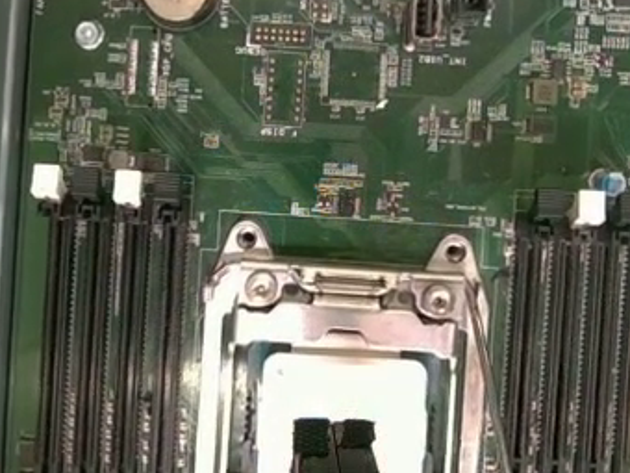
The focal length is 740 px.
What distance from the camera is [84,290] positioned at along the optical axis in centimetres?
19.7

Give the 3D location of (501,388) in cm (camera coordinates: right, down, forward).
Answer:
(5.0, 4.0, 20.2)

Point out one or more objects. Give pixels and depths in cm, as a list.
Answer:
- cpu cover [343,292]: 19.5 cm
- motherboard [317,84]: 19.6 cm

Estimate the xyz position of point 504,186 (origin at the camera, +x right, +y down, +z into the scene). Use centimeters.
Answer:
(5.1, -1.4, 19.9)

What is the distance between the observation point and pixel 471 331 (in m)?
0.200

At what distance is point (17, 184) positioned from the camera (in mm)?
196

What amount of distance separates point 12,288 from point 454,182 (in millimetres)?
123

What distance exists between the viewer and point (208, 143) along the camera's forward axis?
0.196 m

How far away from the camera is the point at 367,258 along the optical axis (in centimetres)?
20.0

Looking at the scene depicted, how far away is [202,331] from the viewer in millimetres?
199

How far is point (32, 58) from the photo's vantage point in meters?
0.193

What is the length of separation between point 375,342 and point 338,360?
1.1cm

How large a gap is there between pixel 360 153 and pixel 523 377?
0.074m

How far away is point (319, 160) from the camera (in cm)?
19.7
